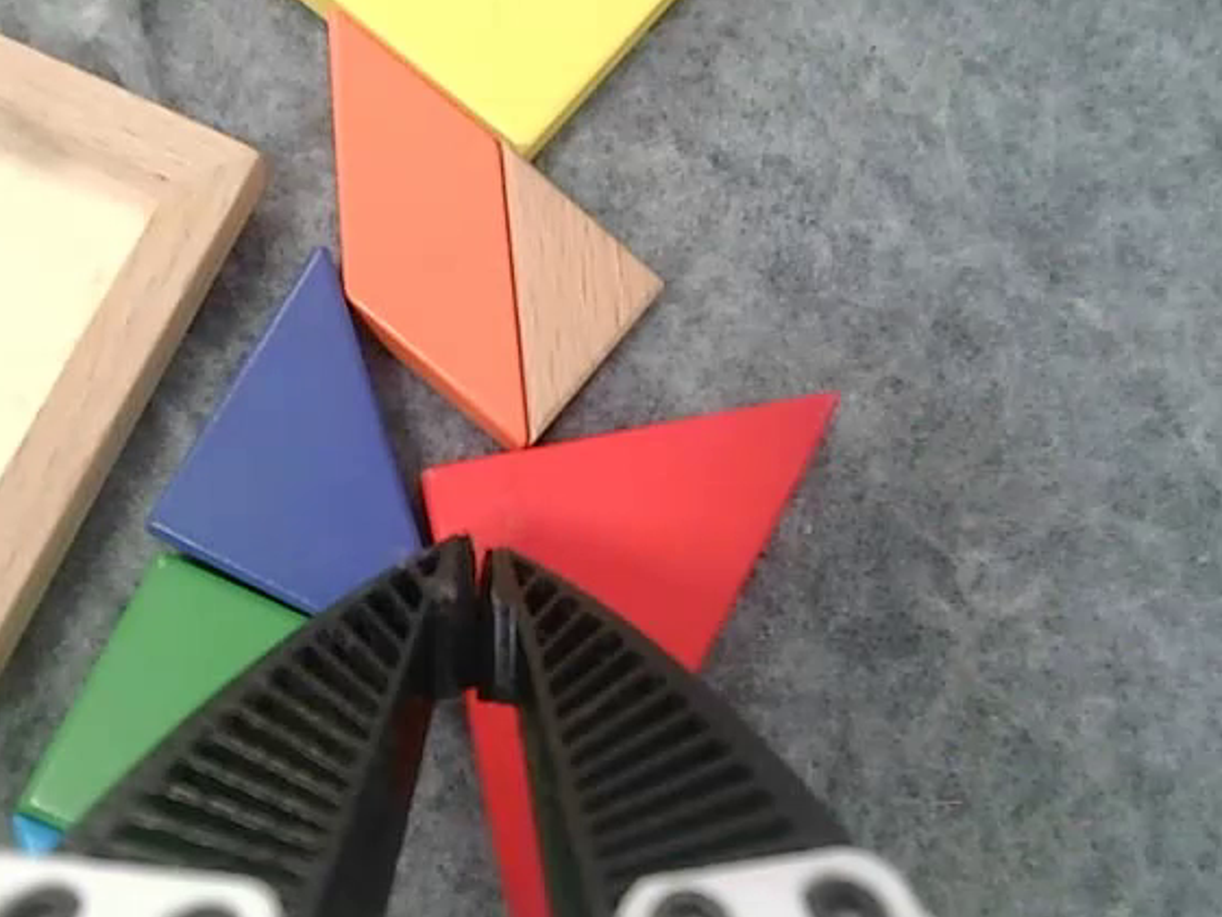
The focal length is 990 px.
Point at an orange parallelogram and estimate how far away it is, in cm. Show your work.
Pixel: (432, 225)
Edge pixels: (340, 238), (507, 222)
Size in pixels = √((507 − 340)² + (238 − 222)²) = 168 px
Actual size ≈ 2.6 cm
Depth = focal length × actual size ÷ size in pixels = 990 × 2.6 ÷ 168 = 15.3 cm
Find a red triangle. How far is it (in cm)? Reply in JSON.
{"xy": [637, 508], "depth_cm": 14.8}
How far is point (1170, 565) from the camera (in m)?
0.167
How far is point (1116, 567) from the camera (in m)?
0.165
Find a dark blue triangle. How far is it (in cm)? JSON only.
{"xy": [301, 458], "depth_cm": 14.1}
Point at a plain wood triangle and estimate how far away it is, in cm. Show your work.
Pixel: (571, 290)
Edge pixels: (517, 291), (656, 278)
Size in pixels = √((656 − 517)² + (291 − 278)²) = 140 px
Actual size ≈ 2.3 cm
Depth = focal length × actual size ÷ size in pixels = 990 × 2.3 ÷ 140 = 16.3 cm
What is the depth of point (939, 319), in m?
0.172
